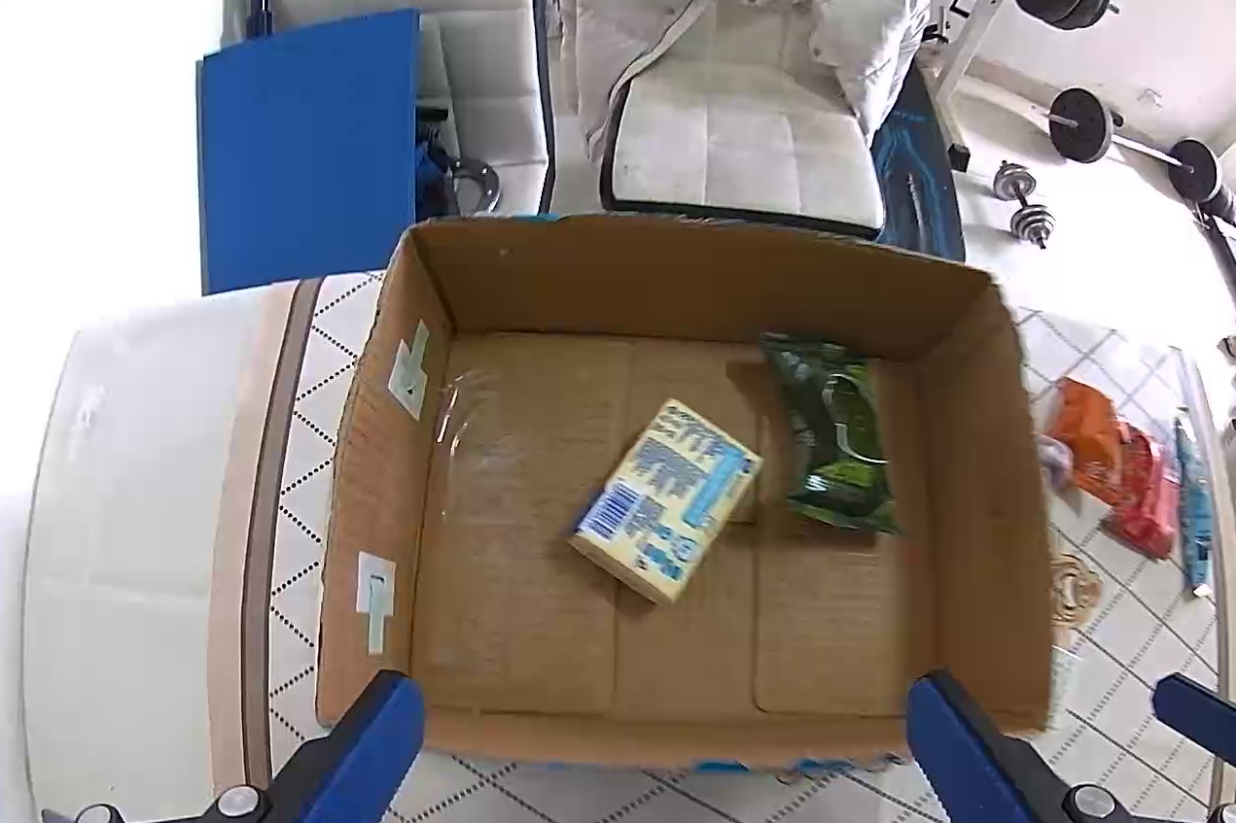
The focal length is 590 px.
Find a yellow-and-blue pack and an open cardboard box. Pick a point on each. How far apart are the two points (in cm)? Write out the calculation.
Yellow-and-blue pack: at (667, 499), depth ≈ 30.9 cm
Open cardboard box: at (977, 384), depth ≈ 31.6 cm
Gap in the image plane ≈ 19.8 cm
Depth gap = 31.6 - 30.9 = 0.7 cm
Total distance = √(gap in the image plane² + depth gap²) = √(19.8² + 0.7²) = 19.8 cm
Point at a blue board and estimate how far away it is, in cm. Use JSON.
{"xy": [306, 150], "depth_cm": 54.1}
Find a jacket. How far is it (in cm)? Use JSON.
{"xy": [868, 10], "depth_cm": 67.9}
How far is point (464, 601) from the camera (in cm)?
33.1
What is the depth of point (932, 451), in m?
0.372
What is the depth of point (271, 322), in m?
0.372
